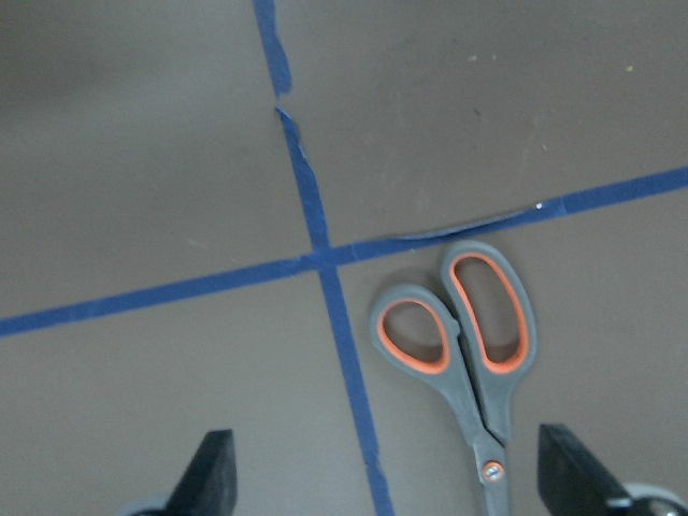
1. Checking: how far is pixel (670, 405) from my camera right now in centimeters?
25.4 cm.
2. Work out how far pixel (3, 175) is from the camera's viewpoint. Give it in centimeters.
26.1 cm.
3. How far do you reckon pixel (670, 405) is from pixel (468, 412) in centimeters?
10.5 cm.
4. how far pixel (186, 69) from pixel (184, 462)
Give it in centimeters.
21.0 cm.
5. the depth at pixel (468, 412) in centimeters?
25.0 cm.
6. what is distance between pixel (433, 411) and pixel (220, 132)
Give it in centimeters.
18.1 cm.
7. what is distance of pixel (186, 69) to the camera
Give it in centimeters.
24.7 cm.
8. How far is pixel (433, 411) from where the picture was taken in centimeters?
26.4 cm.
